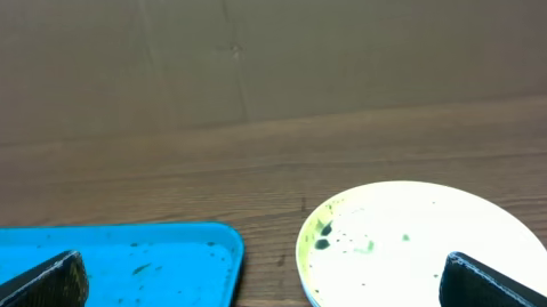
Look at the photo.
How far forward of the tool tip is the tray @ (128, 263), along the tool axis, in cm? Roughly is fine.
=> around 22 cm
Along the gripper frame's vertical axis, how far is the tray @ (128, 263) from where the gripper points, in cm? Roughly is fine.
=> down by 20 cm
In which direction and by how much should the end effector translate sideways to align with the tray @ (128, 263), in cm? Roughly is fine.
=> left by 14 cm
